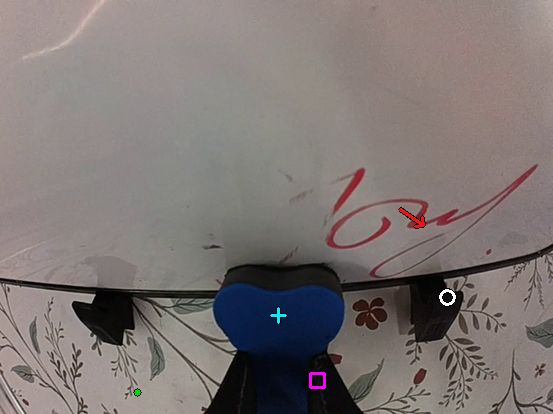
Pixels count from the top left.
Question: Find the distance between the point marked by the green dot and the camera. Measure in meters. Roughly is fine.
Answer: 0.13

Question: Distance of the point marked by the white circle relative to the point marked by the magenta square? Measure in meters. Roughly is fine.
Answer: 0.06

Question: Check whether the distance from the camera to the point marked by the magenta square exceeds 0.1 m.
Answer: no

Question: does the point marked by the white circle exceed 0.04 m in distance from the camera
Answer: yes

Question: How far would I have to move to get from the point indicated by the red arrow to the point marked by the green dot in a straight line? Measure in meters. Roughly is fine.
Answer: 0.17

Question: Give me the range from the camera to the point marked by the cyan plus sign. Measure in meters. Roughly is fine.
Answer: 0.08

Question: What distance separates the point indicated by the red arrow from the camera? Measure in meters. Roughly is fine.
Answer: 0.08

